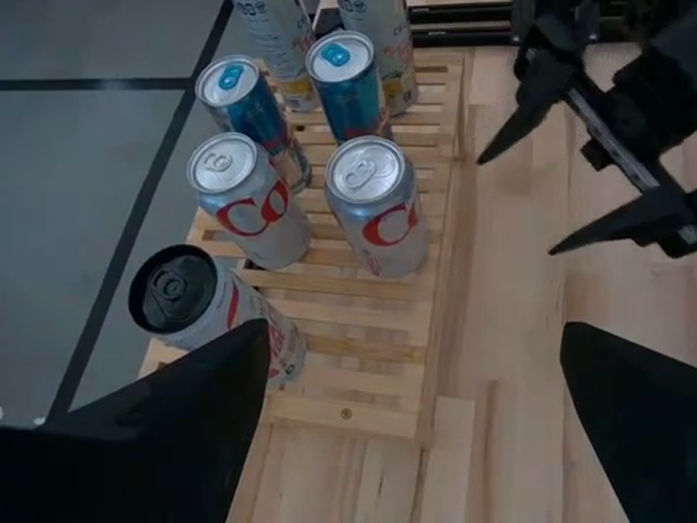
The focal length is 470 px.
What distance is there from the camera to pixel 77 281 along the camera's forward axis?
6.167ft

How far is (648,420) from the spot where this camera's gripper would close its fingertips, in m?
0.05

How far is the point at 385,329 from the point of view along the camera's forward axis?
1.285 feet

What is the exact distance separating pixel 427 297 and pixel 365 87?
6.84 inches

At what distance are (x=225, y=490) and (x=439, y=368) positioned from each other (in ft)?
1.54

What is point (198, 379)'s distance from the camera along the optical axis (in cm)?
7.5

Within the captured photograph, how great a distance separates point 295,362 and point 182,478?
316mm

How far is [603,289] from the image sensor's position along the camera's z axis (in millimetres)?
522

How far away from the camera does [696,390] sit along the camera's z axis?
68mm

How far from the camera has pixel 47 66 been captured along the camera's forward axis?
2.56 m

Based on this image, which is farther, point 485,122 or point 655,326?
point 485,122

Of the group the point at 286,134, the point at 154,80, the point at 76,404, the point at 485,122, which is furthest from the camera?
the point at 154,80

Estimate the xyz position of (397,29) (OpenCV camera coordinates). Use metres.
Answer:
(0.042, -0.197, 0.398)

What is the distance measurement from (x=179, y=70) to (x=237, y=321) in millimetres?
2347

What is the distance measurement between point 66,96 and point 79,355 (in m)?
1.40

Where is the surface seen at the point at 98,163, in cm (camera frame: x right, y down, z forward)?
(-109.5, -43.0, 214.9)

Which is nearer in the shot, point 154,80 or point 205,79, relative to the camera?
point 205,79

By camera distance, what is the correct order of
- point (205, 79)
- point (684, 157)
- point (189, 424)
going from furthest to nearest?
point (684, 157) → point (205, 79) → point (189, 424)

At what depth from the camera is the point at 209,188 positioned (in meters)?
0.33

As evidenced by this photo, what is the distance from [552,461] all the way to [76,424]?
0.50m

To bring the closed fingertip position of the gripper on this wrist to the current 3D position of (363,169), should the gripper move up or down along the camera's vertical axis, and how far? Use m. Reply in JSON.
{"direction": "up", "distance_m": 0.082}

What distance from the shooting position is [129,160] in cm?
211.2

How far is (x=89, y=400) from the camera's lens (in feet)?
5.39

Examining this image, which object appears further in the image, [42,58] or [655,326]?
[42,58]

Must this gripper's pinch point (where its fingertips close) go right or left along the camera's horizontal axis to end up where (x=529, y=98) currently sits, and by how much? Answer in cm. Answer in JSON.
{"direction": "right", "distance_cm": 10.0}

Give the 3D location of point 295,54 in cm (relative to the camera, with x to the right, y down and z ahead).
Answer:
(-4.9, -19.5, 44.9)

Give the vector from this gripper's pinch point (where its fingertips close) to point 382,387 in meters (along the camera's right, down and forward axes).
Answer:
(0.009, 0.079, 0.263)
